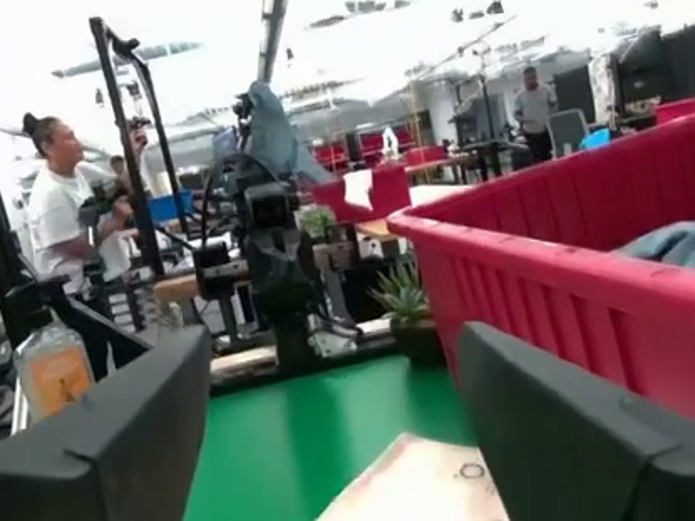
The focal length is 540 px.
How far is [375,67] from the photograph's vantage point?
4540mm

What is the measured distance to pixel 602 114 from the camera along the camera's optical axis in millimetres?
4327

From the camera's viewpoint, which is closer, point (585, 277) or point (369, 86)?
point (585, 277)

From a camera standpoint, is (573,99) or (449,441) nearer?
(449,441)

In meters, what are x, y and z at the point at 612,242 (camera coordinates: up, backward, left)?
(0.021, -0.651, -0.299)

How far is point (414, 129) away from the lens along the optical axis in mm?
4662

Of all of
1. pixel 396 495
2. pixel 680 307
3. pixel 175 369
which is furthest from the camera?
pixel 396 495

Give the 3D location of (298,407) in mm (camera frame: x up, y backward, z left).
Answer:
(-175, -643, 59)

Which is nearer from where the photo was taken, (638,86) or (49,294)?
(49,294)

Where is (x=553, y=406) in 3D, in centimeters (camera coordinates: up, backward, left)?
(-2.0, -7.9, -2.9)

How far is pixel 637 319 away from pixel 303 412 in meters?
0.448

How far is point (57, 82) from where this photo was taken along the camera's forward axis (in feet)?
10.715

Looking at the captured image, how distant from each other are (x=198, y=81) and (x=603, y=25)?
10.829 feet

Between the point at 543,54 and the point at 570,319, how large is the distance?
194.01 inches

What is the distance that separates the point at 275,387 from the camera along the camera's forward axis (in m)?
0.716

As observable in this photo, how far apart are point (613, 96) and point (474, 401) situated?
4.809 m

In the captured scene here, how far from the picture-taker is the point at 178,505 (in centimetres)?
8.1

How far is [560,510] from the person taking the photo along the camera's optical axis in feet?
0.259

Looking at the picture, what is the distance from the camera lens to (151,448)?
0.067 meters

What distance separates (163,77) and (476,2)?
2598mm

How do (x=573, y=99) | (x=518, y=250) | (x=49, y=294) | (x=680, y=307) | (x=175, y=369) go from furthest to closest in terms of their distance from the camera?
(x=573, y=99) > (x=49, y=294) > (x=518, y=250) > (x=680, y=307) > (x=175, y=369)

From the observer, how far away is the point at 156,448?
2.73 inches

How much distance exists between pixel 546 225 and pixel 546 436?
597mm
